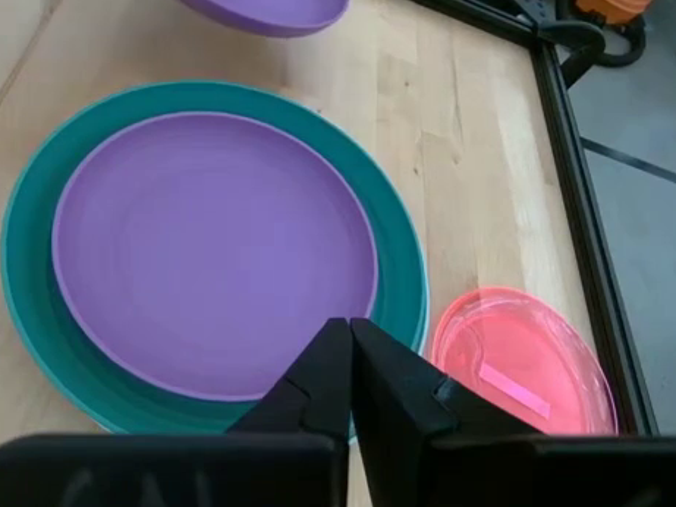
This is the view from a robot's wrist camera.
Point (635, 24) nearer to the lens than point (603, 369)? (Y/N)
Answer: N
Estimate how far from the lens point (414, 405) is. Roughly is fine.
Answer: 0.07 m
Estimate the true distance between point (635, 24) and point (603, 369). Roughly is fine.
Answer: 3.57 m
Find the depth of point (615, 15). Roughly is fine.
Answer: 3.03 m
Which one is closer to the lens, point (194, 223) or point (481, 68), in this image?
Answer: Point (194, 223)
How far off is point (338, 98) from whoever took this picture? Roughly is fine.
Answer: 0.44 m
